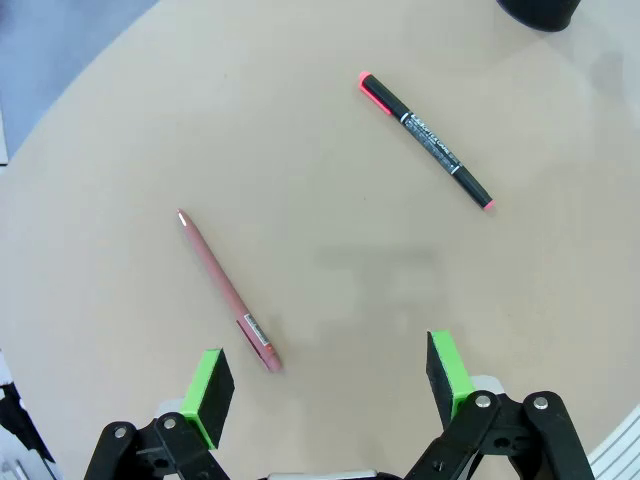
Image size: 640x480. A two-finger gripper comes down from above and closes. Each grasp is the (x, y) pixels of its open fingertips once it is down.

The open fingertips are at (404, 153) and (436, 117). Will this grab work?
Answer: Yes

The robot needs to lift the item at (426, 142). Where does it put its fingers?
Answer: [[407, 151], [438, 124]]

